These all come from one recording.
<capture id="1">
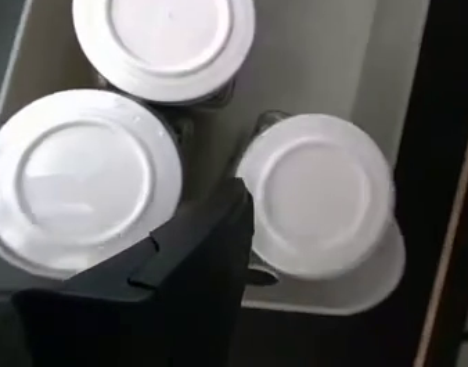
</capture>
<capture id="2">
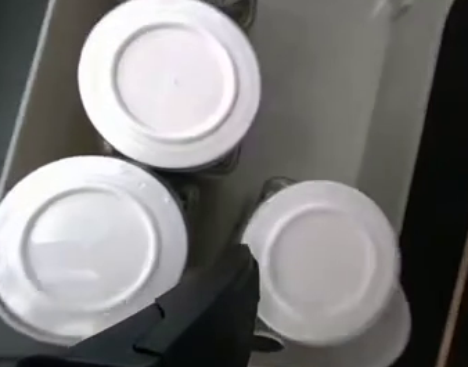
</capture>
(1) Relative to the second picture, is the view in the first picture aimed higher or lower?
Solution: lower
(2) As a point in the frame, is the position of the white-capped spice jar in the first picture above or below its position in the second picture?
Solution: above
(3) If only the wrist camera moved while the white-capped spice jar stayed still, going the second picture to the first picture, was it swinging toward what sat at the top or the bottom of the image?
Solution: the bottom
